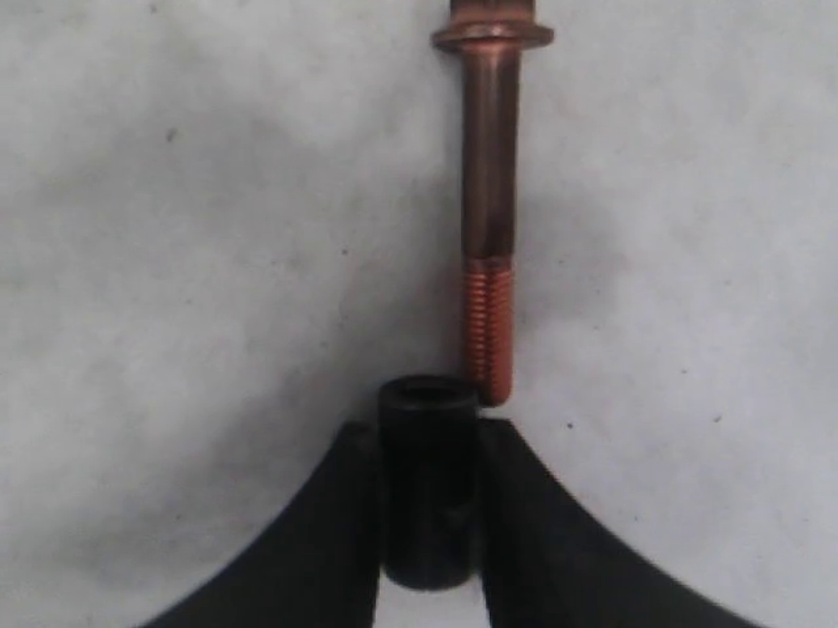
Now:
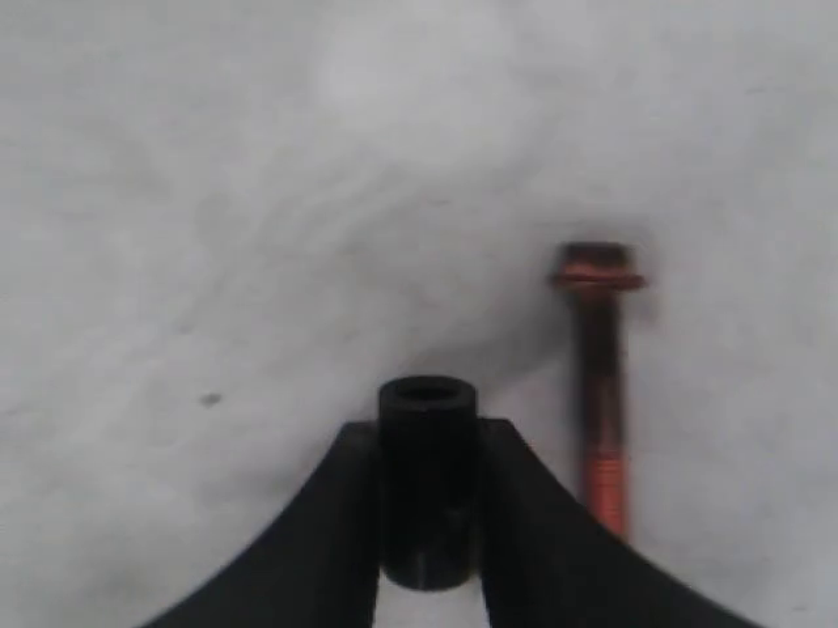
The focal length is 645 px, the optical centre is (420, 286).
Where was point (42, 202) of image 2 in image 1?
out of view
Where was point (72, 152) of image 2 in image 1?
out of view
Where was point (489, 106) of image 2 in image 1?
out of view
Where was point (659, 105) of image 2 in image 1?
out of view
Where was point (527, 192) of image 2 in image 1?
out of view
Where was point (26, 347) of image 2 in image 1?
out of view
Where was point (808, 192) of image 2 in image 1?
out of view
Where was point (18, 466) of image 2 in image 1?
out of view
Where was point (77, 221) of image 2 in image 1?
out of view
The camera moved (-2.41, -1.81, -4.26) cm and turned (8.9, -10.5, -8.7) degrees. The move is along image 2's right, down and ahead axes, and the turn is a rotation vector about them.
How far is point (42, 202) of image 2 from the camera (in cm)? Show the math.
In image 1: out of view, so can't triangulate
Estimated depth ~ 13.3 cm
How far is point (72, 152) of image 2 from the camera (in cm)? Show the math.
In image 1: out of view, so can't triangulate
Estimated depth ~ 13.3 cm
